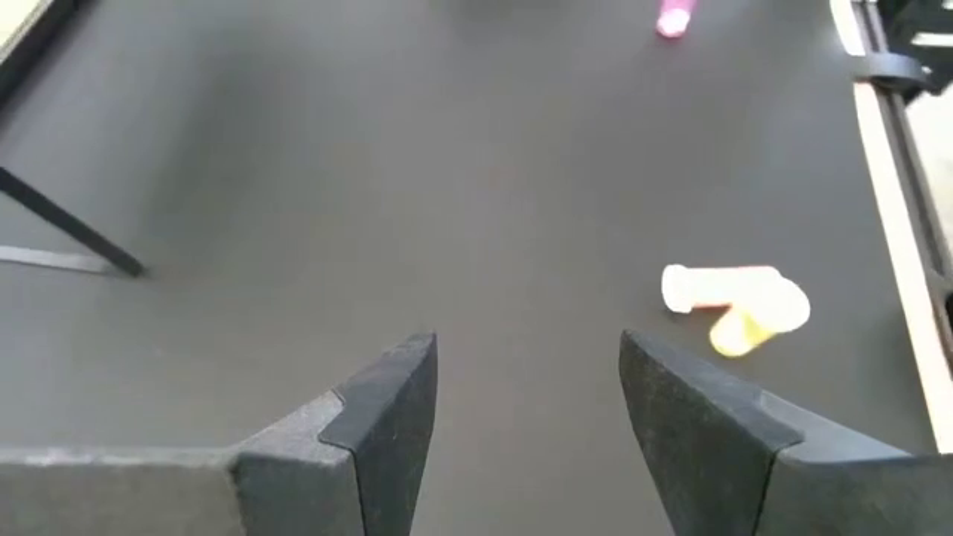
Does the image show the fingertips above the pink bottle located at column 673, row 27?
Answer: no
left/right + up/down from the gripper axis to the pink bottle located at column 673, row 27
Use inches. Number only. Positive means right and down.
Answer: (6.0, -4.4)
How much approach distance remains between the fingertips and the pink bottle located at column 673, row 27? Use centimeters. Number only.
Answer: 35.4
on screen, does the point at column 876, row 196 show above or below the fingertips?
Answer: above
